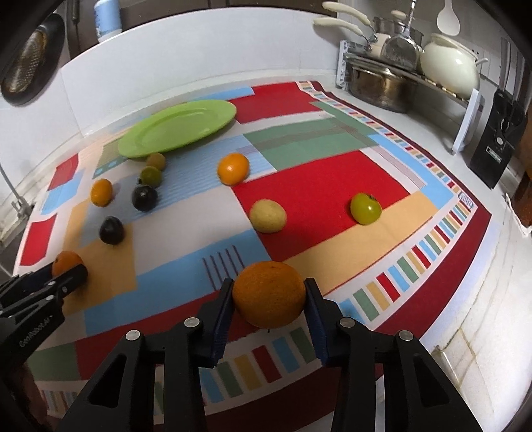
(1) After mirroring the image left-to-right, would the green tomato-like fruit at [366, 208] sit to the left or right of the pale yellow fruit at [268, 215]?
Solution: Left.
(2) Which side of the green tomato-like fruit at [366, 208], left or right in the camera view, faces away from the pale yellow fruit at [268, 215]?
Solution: Right.
